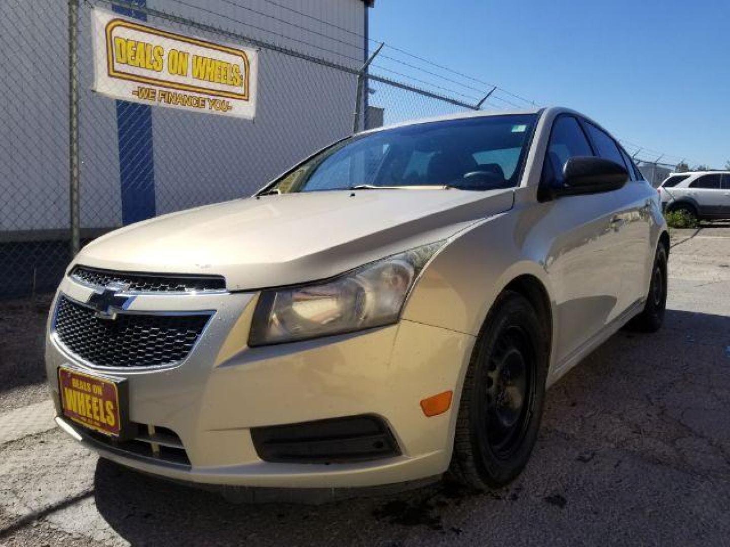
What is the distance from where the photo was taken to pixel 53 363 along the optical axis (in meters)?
2.11

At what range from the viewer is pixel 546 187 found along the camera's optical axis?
260cm

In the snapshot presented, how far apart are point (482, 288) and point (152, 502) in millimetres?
1450

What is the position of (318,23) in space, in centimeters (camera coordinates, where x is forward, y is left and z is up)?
(1207, 96, 518)

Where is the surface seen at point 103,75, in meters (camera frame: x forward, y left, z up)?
(5.20, 2.34, 1.77)

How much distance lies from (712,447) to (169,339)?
2.39 m

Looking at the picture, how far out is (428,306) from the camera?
1778 mm

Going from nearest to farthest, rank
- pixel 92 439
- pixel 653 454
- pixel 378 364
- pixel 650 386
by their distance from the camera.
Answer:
pixel 378 364, pixel 92 439, pixel 653 454, pixel 650 386

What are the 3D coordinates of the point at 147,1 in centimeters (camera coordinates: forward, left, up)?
(898, 335, 419)

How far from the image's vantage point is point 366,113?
347 inches

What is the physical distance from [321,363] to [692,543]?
54.1 inches

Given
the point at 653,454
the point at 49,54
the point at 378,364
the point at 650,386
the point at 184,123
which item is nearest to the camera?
the point at 378,364

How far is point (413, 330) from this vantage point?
173 centimetres

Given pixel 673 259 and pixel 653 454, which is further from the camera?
pixel 673 259

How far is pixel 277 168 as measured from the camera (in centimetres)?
1152

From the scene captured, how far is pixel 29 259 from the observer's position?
745cm

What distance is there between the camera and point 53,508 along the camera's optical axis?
7.11 ft

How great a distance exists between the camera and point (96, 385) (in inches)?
73.5

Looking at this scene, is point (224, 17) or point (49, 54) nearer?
point (49, 54)

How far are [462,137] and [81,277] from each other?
1.92 meters

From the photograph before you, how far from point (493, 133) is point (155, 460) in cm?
215

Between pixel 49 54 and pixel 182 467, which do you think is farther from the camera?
pixel 49 54

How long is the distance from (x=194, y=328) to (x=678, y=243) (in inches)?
509
